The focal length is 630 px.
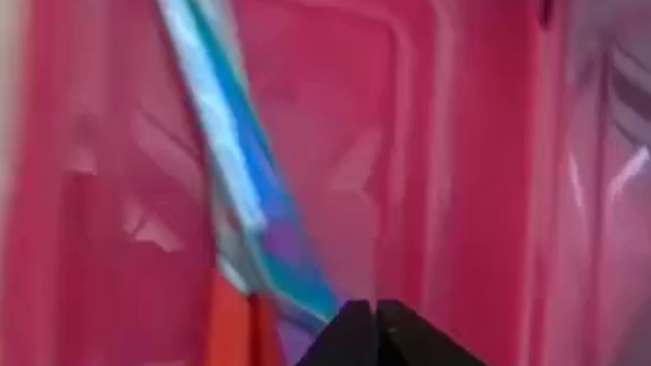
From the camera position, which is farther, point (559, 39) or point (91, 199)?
point (559, 39)

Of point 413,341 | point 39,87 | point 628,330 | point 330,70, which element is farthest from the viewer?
point 628,330

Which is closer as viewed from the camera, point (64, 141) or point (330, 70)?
point (64, 141)

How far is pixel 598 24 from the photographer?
0.201 meters

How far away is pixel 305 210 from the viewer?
193 millimetres

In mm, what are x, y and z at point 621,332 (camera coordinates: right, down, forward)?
(115, 58, 242)

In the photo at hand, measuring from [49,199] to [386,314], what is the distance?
0.365 ft

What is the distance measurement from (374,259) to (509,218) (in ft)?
0.145

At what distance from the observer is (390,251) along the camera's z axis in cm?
20.4

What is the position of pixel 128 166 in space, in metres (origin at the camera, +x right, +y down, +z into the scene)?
(-0.056, -0.004, 0.176)

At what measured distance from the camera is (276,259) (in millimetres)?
186

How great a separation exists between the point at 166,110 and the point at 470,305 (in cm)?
11.4

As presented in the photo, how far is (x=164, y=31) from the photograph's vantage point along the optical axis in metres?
0.181

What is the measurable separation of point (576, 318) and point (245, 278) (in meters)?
0.131

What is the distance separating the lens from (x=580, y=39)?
199mm

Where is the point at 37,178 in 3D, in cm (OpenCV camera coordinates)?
(-7.8, -0.1, 16.7)

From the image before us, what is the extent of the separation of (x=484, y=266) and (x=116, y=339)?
115 millimetres

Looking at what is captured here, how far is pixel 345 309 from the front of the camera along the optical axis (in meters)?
0.100

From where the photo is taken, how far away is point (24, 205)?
0.165 meters

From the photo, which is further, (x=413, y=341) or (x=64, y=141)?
(x=64, y=141)

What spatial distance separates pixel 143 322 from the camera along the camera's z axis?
0.176 m

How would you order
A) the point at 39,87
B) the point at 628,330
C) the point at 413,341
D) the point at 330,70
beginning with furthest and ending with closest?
1. the point at 628,330
2. the point at 330,70
3. the point at 39,87
4. the point at 413,341

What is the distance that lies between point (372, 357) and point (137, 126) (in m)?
0.120
